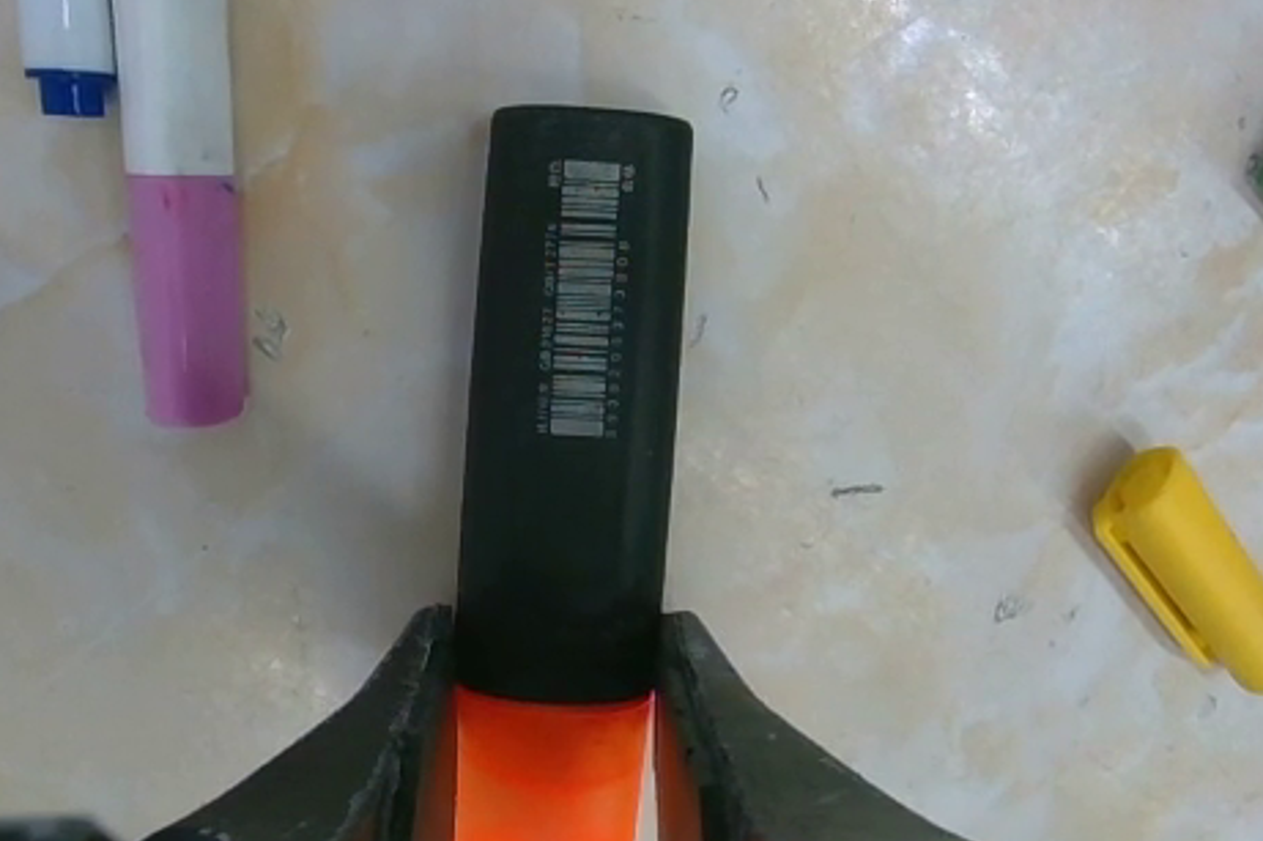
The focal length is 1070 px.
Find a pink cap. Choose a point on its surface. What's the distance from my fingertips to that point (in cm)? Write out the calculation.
Where the fingertips would meet: pixel (566, 643), depth ~ 14.9 cm
Pink cap: pixel (182, 215), depth ~ 12.5 cm
Ahead = object depth - fingertip depth = 12.5 - 14.9 = -2.4 cm
Right of the fingertips ~ -4.5 cm
Down from the fingertips ~ -5.3 cm
Distance = sqrt(ahead**2 + right**2 + down**2) = sqrt((-2.4)**2 + (-4.5)**2 + (-5.3)**2) = 7.4 cm
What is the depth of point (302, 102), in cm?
13.1
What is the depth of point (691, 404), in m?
0.146
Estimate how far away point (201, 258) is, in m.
0.128
